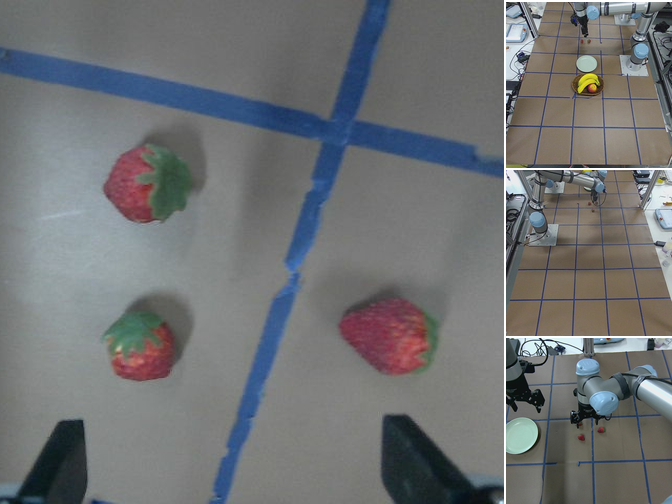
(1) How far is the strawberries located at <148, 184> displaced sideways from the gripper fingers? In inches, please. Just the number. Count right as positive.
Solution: -1.1
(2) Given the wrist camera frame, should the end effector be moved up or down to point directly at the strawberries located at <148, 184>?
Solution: up
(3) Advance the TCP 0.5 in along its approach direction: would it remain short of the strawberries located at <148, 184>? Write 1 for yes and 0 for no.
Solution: 1
